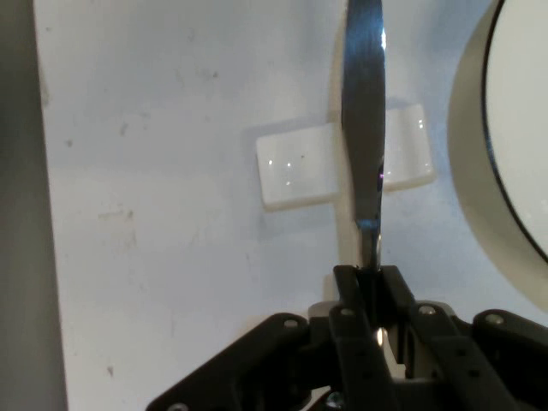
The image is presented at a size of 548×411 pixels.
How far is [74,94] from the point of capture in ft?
0.893

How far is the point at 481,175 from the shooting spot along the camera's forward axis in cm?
21.9

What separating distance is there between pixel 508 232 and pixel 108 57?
0.208 metres

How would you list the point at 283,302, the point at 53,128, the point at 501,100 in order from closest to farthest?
the point at 501,100, the point at 283,302, the point at 53,128

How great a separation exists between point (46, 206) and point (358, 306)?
0.202m

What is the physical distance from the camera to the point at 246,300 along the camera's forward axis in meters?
0.242

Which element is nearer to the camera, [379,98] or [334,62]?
[379,98]

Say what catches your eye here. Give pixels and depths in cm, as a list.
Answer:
- metal knife (362, 129): 16.4 cm

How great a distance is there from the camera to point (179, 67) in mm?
258

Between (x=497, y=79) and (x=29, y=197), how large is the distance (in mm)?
247

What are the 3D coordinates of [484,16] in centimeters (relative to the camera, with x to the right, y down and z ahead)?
(8.9, -8.0, 22.2)

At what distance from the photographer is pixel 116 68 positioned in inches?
10.50

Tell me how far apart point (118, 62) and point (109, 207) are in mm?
75

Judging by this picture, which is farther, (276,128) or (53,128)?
(53,128)

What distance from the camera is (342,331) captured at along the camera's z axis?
12.4 centimetres

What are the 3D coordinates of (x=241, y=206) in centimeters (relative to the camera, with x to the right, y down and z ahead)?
(-1.6, 0.1, 24.5)

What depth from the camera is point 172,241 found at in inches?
9.97

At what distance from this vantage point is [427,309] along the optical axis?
5.46 inches
